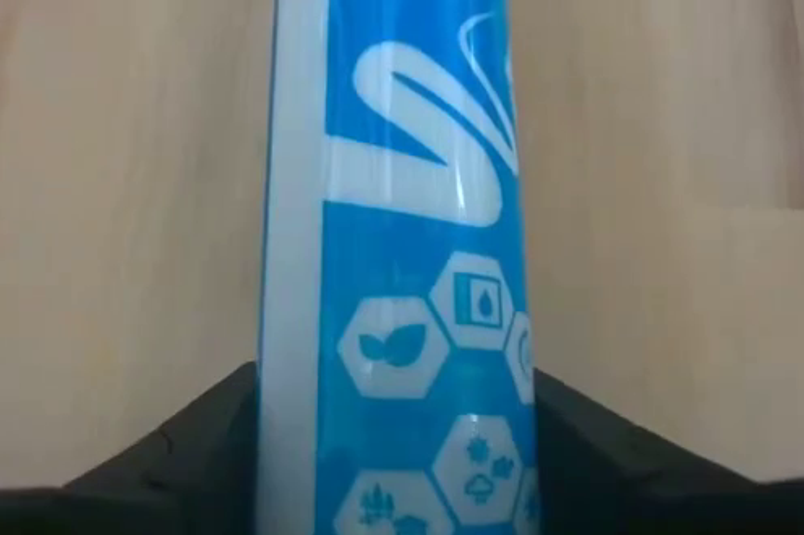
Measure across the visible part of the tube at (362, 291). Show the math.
Actual size ~ 4.3 cm
Edge pixels: (261, 291), (526, 291)
Size in the image = 526 - 261 = 265 px
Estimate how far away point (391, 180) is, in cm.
8.2
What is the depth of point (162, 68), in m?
0.128
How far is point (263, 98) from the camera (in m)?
0.127
